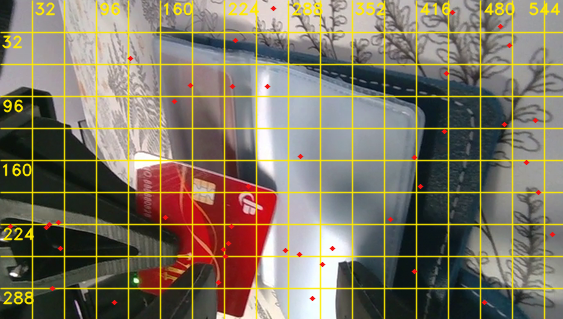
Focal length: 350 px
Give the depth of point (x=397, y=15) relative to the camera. 7.4 cm
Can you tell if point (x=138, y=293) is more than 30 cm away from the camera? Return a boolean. true
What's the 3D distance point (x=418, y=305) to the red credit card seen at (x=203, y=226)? 8.4 cm
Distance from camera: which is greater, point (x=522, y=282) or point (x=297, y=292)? point (x=297, y=292)
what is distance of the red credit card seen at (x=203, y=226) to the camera 14.0 cm
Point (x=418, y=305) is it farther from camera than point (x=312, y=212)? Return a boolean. false
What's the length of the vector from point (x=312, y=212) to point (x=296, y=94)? 3.7 cm
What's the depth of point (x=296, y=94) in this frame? 9.9 cm
